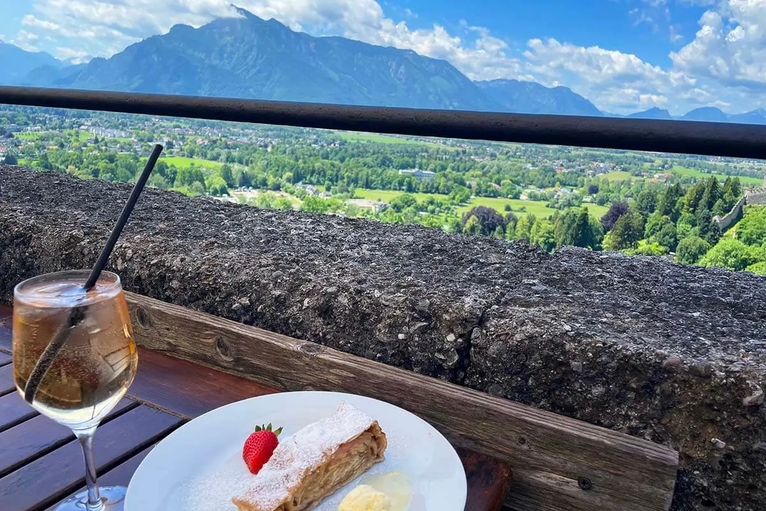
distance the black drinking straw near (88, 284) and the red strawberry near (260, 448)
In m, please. 0.175
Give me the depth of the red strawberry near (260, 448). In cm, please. 58.3
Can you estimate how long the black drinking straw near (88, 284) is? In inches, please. 7.4
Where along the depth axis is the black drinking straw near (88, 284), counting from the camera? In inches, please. 21.0
